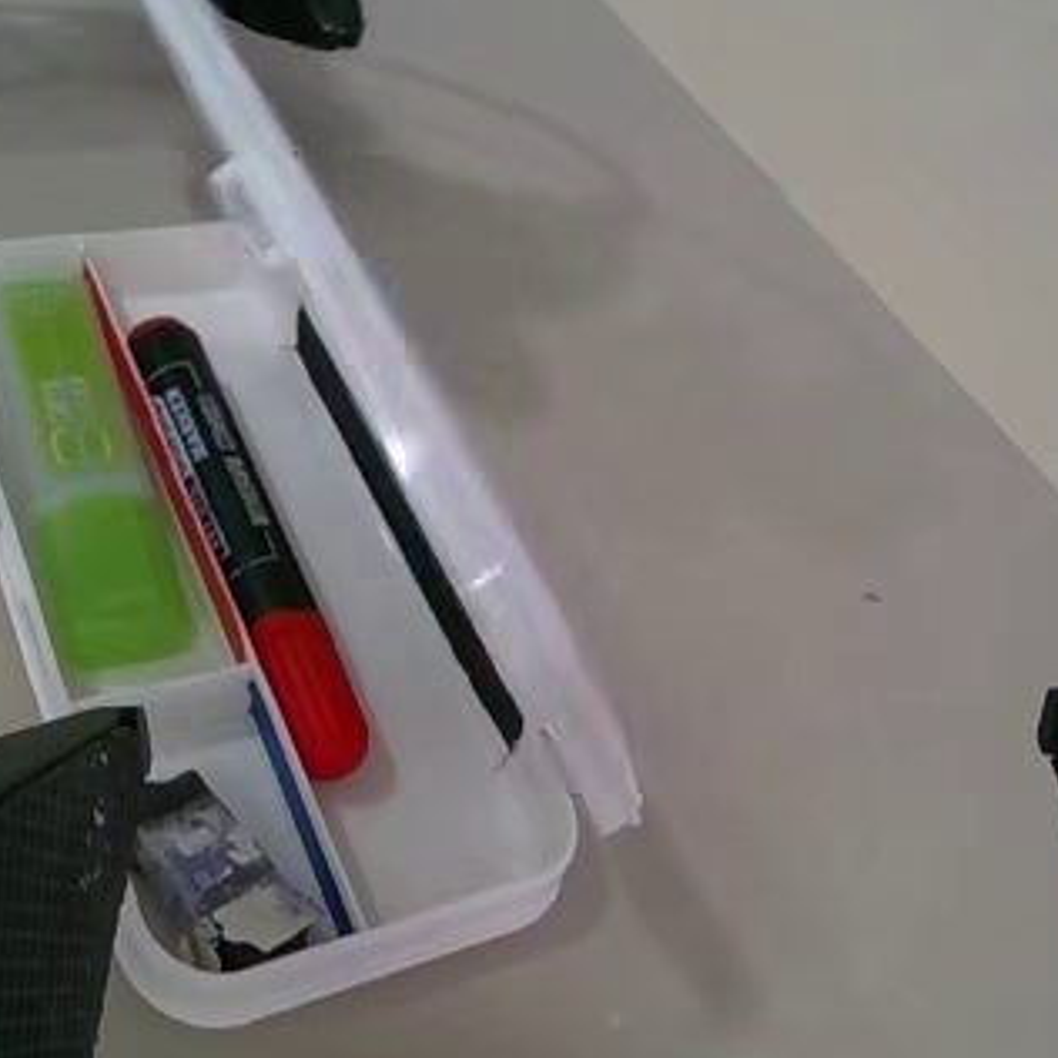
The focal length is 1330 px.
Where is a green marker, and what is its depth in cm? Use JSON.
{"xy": [98, 530], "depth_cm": 27.4}
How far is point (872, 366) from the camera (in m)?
0.40
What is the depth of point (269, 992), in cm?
22.6
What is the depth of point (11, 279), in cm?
31.4
